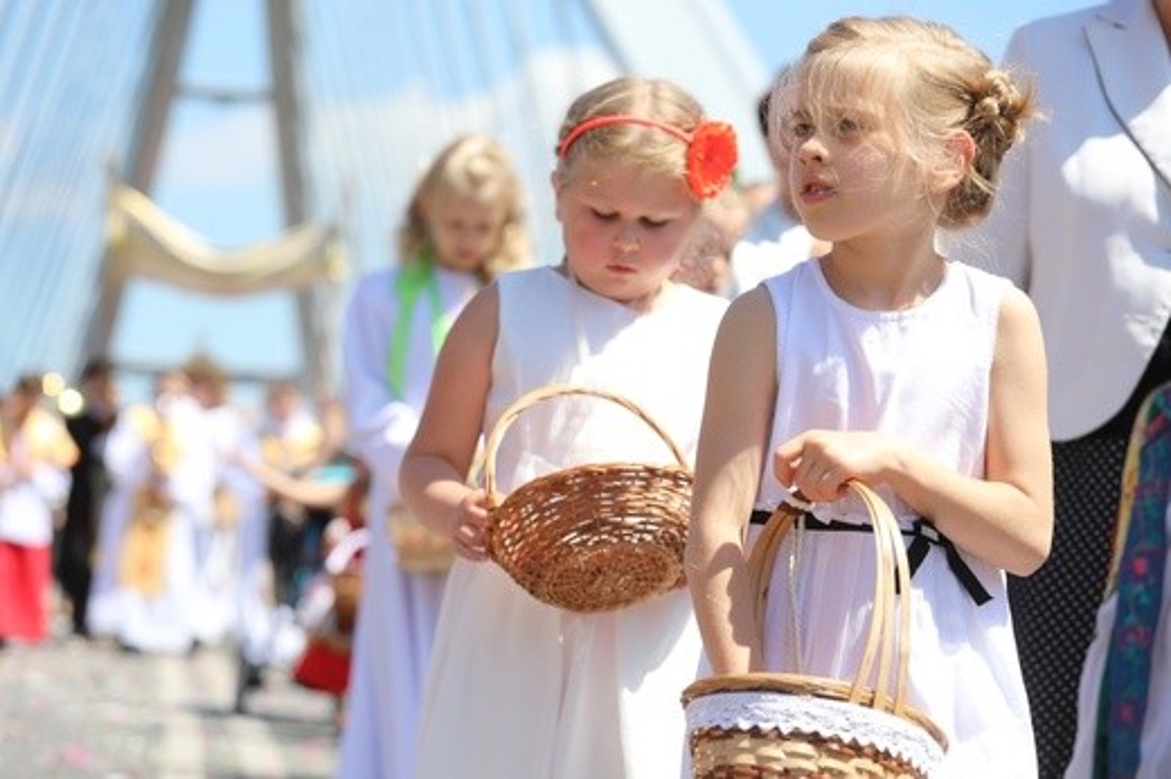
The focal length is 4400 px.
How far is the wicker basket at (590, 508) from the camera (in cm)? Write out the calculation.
Edges: (583, 385), (583, 614)
Actual size ≈ 31.4 cm
Apparent size = 614 - 385 = 229 px
Distance from the camera = focal length * actual size / apparent size = 4400 * 31.4 / 229 = 603.3 cm
